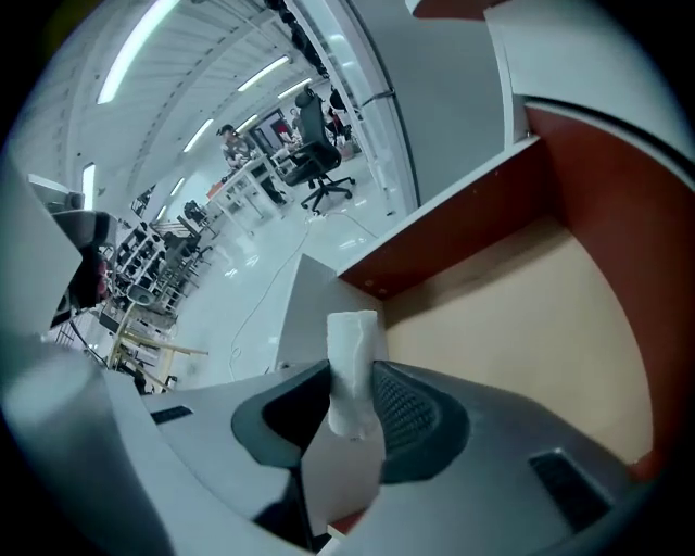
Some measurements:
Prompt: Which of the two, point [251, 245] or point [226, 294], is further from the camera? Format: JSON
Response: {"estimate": "point [251, 245]"}

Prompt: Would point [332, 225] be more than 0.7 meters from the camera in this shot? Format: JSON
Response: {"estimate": true}

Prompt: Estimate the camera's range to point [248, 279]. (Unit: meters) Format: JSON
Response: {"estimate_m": 1.51}

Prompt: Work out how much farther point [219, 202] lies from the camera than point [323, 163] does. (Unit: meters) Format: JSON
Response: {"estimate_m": 0.46}

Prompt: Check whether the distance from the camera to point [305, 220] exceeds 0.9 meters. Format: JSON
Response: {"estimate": true}

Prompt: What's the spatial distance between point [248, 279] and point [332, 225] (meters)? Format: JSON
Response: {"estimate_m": 1.00}

